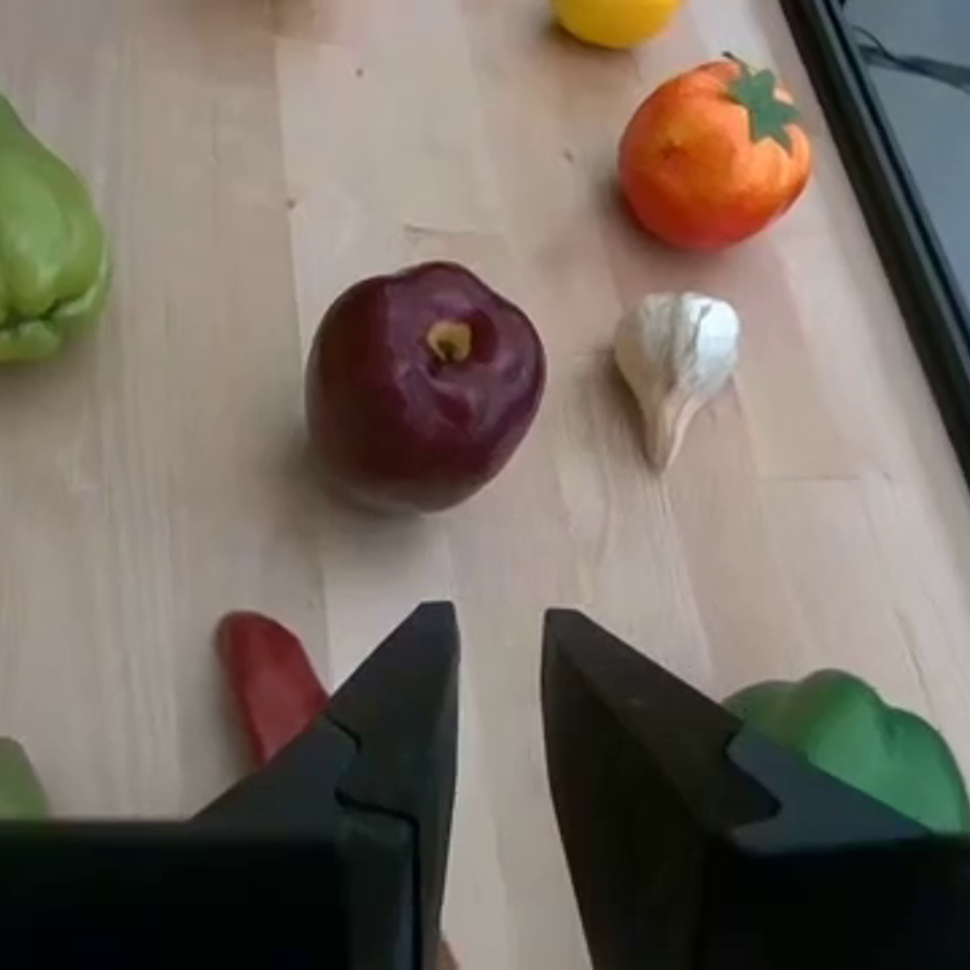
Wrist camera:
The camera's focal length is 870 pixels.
Which of the two, the tomato-like orange fruit or the dark red apple, is closer to the fingers of the gripper?
1: the dark red apple
2: the tomato-like orange fruit
1: the dark red apple
Give the up/down error between the gripper's forward axis and the green pepper at 825,712, measured in the wrist camera view.
1: 9.4 centimeters up
2: 9.4 centimeters down
2: 9.4 centimeters down
From the fingertips, how far forward (along the gripper axis) is the green pepper at 825,712?
1: 11.8 centimeters
2: 25.1 centimeters
3: 5.6 centimeters
1: 11.8 centimeters
lateral delta fingertips to the green pepper at 825,712
1: 10.5 centimeters right
2: 10.5 centimeters left
1: 10.5 centimeters right
